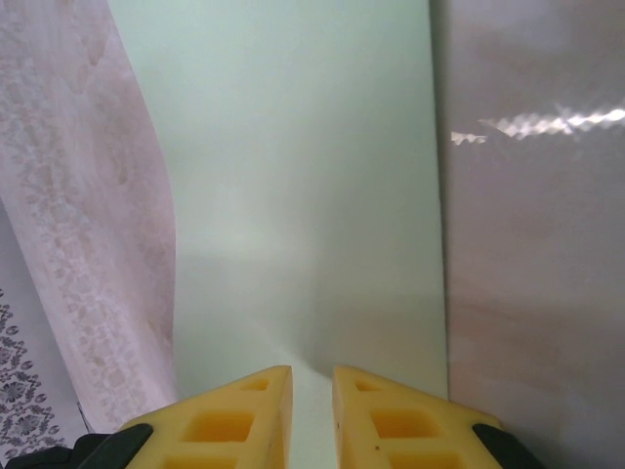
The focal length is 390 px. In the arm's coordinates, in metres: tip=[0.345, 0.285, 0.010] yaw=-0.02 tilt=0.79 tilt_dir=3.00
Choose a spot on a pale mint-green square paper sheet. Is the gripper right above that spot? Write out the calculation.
Pale mint-green square paper sheet: at (304, 196)
Spot straight below the gripper: (321, 379)
Offset right in the image ≈ -0.005 m
Offset up in the image ≈ 0.046 m
Image right, in the arm's axes = (cos(yaw), sin(yaw)) = (cos(-0.02), sin(-0.02)) = (1.000, -0.020)
Image up, in the arm's axes = (-sin(yaw), cos(yaw)) = (0.020, 1.000)
Move = offset right × image right + offset up × image up = -0.005 × (1.000, -0.020) + 0.046 × (0.020, 1.000) = (-0.004, 0.046) m
Goal = tip + move = (0.345, 0.285) + (-0.004, 0.046) = (0.341, 0.331) m
Length of the move = √((-0.004)² + 0.046²) = 0.046 m
Lined up (within 0.02 m)? 0.046 ≥ 0.02, so no
